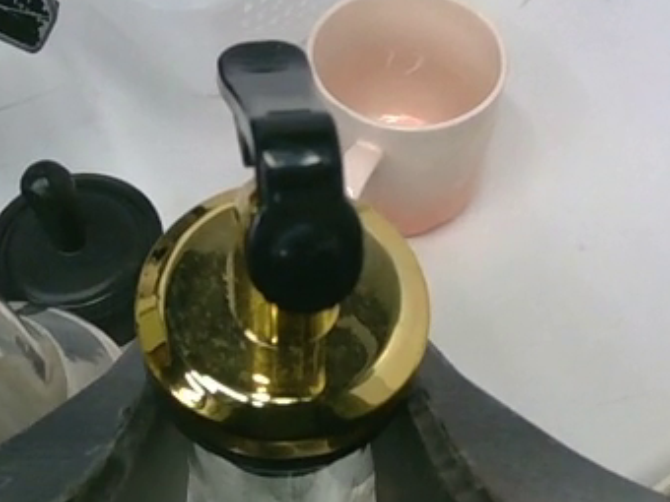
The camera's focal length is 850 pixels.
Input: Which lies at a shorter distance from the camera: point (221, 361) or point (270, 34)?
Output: point (221, 361)
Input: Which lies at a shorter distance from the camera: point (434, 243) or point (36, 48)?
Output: point (36, 48)
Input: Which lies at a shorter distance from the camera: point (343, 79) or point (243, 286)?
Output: point (243, 286)
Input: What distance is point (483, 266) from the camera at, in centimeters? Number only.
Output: 41.3
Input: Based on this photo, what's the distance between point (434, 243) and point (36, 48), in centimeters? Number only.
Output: 25.8
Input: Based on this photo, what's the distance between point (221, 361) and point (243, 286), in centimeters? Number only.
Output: 1.0
